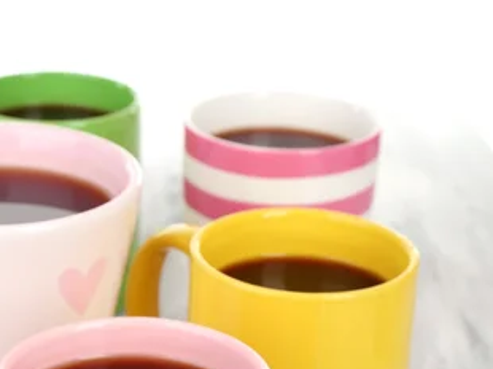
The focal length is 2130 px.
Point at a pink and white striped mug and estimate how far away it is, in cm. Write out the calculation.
Location: (279, 166)
Opposite edges: (185, 161), (379, 150)
Span in the image = sqrt((379 - 185)**2 + (161 - 150)**2) = 194 px
True span ~ 7.9 cm
Distance from the camera = focal length * true span / span in the image = 2130 * 7.9 / 194 = 86.7 cm
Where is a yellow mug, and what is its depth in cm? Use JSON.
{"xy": [307, 330], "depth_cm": 72.7}
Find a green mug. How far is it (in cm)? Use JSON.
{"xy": [61, 108], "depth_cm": 95.7}
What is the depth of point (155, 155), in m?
1.102
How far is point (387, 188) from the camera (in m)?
1.053
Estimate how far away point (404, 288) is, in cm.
73.8
